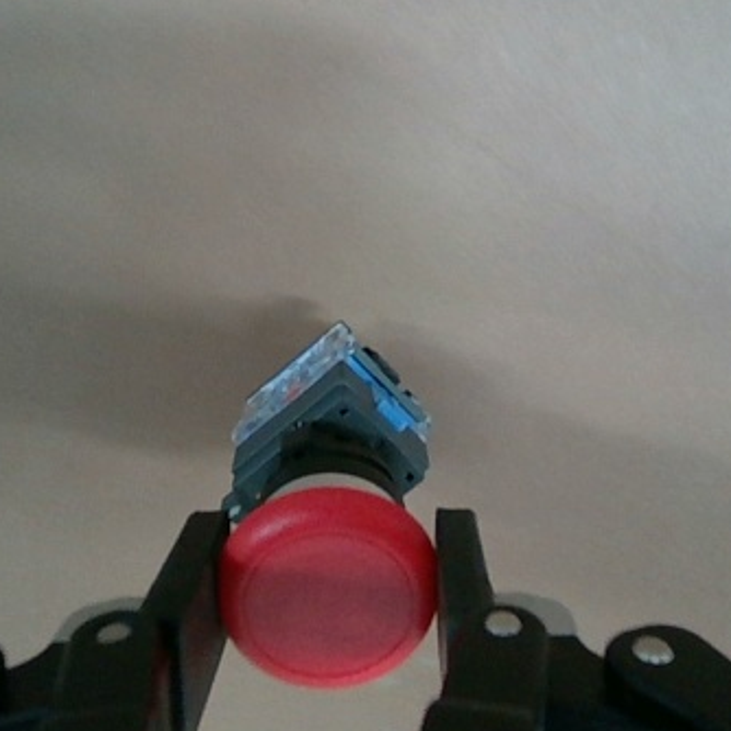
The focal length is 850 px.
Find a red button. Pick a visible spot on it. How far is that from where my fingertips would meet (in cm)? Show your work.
Where the fingertips would meet: pixel (332, 560), depth ~ 16.4 cm
Red button: pixel (327, 578), depth ~ 13.8 cm
Ahead = object depth - fingertip depth = 13.8 - 16.4 = -2.6 cm
Right of the fingertips ~ 0.1 cm
Down from the fingertips ~ -0.7 cm
Distance = sqrt(ahead**2 + right**2 + down**2) = sqrt((-2.6)**2 + 0.1**2 + (-0.7)**2) = 2.7 cm
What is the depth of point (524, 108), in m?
0.218
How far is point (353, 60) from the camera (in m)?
0.213
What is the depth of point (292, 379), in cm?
20.2
